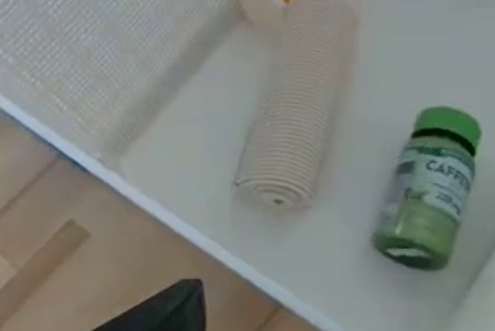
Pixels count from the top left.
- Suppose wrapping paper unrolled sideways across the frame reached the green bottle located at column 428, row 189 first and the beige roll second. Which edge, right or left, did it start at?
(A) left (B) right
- (B)
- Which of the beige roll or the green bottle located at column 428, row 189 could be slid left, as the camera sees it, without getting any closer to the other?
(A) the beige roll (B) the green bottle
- (A)
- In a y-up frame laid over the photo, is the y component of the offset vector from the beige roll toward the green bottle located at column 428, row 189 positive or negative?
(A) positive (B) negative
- (B)
